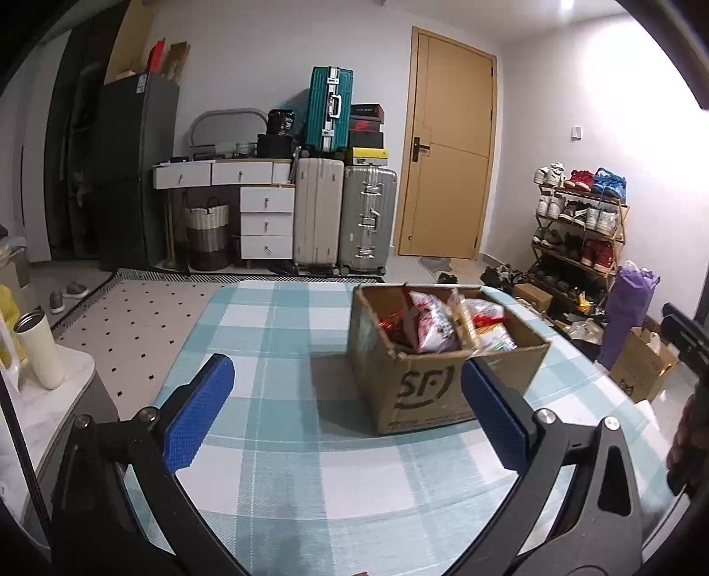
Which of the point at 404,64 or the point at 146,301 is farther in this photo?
the point at 404,64

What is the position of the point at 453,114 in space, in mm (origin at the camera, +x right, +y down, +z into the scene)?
(1261, -2014, 2654)

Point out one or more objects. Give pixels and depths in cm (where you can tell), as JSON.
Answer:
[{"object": "white side counter", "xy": [40, 412]}, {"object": "door", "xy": [447, 146], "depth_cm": 279.8}, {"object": "fridge", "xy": [133, 169], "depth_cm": 138.8}, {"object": "brown cardboard box", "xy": [420, 390], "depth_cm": 25.8}, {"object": "blue-and-white checked tablecloth", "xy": [288, 443], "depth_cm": 26.6}, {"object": "cream tumbler", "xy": [40, 350]}]

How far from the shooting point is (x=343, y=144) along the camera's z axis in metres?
2.19

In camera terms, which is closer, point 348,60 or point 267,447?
point 267,447

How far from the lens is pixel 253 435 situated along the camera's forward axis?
0.27m

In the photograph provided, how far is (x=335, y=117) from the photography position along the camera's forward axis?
209.3 cm

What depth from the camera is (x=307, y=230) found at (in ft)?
7.15

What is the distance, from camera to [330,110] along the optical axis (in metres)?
2.06

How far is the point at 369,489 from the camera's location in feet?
0.71

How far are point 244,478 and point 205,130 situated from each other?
8.644 feet

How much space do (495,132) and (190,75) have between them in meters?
3.63

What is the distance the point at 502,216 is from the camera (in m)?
3.13

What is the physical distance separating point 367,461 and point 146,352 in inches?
52.81

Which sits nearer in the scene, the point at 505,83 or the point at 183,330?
the point at 183,330

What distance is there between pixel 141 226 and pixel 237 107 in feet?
4.57

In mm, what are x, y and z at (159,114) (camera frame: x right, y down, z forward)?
(-1534, -1367, 1506)

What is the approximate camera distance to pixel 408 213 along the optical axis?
3.02 meters
